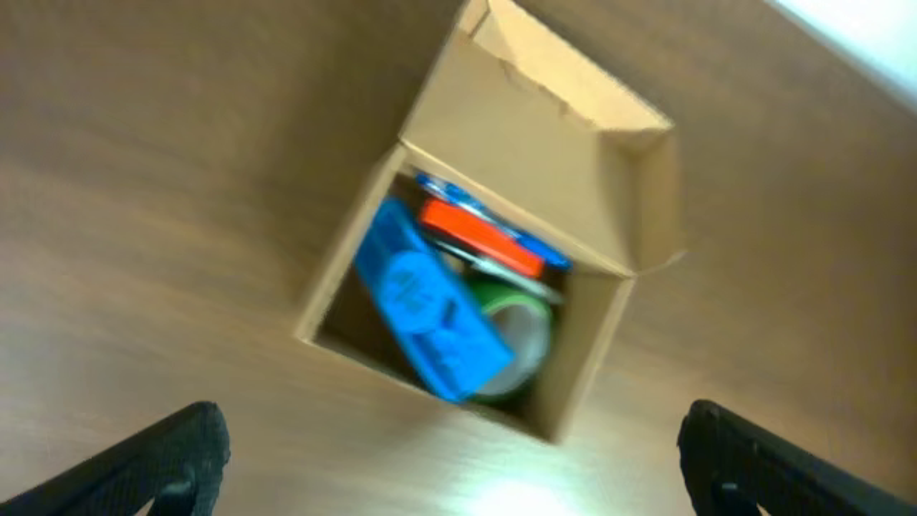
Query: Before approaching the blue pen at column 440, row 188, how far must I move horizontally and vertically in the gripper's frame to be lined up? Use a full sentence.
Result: Move 1.3 centimetres to the left and 2.5 centimetres down.
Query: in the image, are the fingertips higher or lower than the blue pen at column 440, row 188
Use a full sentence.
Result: In the image, the fingertips appear lower than the blue pen at column 440, row 188.
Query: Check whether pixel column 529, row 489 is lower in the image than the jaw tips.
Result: Yes.
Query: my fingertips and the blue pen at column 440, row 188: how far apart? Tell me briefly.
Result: Distance from the fingertips to the blue pen: 24.0 centimetres.
